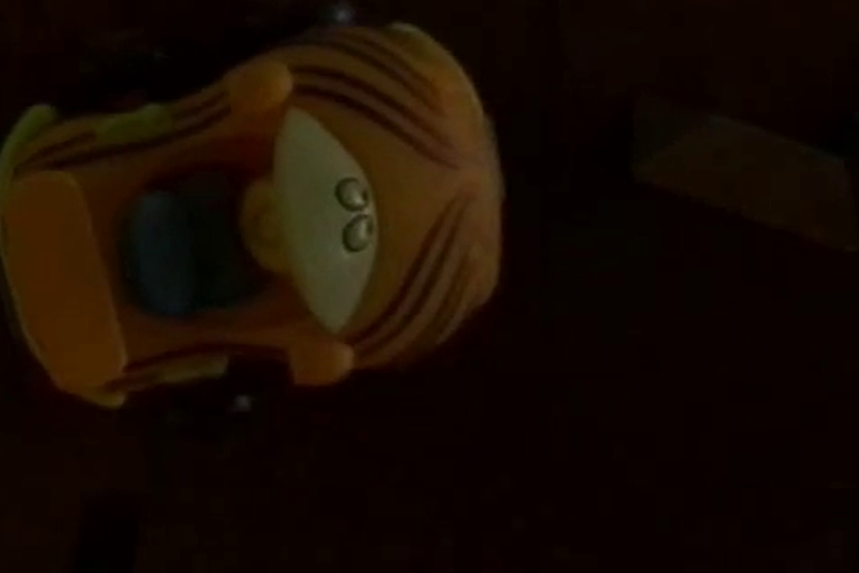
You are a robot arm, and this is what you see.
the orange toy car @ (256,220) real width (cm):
6.8
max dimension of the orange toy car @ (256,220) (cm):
11.4
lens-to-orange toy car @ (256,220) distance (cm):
28.8
